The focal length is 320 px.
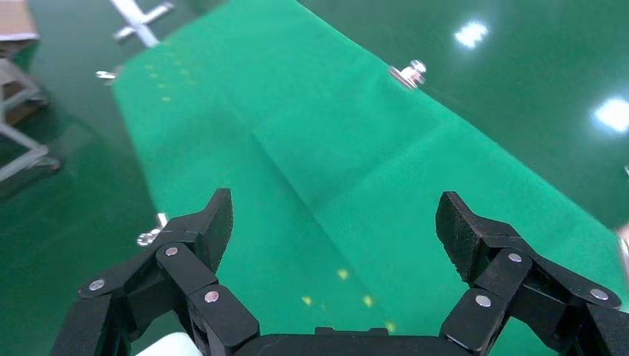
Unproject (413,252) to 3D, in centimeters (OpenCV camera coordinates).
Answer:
(15.8, 11.6, 52.9)

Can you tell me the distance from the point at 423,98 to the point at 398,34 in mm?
212

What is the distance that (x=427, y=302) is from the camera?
48.7cm

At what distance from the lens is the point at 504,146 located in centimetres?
57.0

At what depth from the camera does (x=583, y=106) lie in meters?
0.557

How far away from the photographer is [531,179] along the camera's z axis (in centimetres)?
52.5

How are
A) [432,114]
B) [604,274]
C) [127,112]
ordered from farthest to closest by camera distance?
[127,112], [432,114], [604,274]

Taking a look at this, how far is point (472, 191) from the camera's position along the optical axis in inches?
21.48

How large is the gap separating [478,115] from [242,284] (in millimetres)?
542

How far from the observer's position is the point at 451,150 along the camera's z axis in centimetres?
59.1

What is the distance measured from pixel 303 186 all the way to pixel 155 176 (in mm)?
396

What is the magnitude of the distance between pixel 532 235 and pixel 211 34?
3.309 feet

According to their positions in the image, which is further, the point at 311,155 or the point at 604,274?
the point at 311,155

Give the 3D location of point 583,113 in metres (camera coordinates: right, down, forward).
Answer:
(0.460, -0.118, 0.552)

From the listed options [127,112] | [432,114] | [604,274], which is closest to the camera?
[604,274]

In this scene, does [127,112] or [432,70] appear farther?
[127,112]

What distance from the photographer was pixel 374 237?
560 mm

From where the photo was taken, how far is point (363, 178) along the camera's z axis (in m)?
0.622

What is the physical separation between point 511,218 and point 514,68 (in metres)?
0.319

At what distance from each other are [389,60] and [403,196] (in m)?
0.348

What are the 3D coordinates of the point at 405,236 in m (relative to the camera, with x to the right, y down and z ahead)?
(0.150, 0.093, 0.545)

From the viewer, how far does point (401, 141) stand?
63.4 cm

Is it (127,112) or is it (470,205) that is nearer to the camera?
(470,205)
